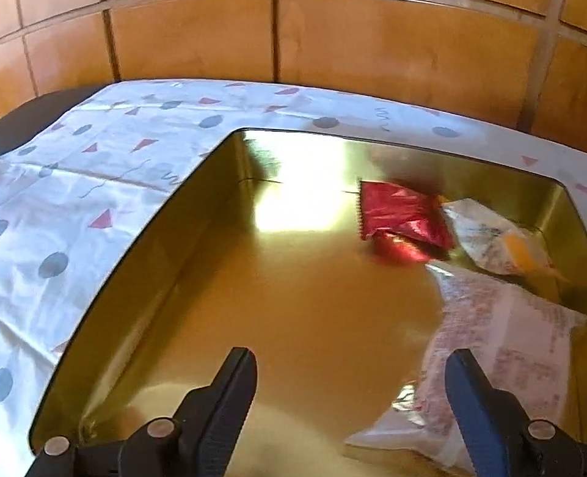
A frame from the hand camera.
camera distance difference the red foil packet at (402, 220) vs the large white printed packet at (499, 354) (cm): 11.8
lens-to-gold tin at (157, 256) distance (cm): 23.3
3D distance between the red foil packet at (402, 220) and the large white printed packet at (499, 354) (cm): 13.5
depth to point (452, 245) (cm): 25.6
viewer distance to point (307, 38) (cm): 50.6
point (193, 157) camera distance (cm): 38.4
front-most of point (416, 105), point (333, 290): point (333, 290)
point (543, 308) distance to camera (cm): 14.8
